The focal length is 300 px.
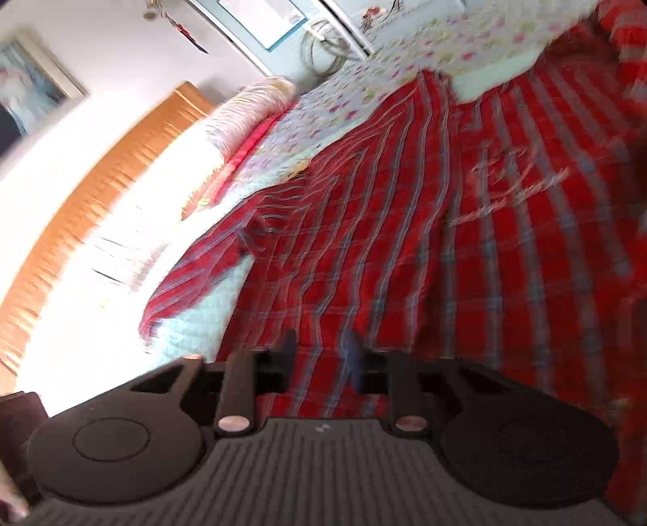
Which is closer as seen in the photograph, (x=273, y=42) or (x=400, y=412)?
(x=400, y=412)

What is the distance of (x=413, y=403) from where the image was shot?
66 mm

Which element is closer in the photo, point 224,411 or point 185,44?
point 224,411

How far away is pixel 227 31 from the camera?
1401 millimetres

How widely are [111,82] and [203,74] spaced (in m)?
0.62

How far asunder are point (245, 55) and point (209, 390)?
6.989 ft

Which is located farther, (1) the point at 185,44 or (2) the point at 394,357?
(1) the point at 185,44

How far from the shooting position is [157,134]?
1093mm

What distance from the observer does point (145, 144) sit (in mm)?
1055

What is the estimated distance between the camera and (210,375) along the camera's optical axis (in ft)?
0.28

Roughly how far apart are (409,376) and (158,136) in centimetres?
144.6

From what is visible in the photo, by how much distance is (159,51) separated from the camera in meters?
1.26

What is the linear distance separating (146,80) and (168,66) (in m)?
0.20

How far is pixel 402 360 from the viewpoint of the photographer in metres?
0.09

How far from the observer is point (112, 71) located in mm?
1054

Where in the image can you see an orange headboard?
(101,182)

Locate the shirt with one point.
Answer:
(404, 243)

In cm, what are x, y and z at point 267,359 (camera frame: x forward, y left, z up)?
(9.8, 2.1, -2.9)

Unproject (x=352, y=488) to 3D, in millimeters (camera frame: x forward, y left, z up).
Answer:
(39, -4, -34)
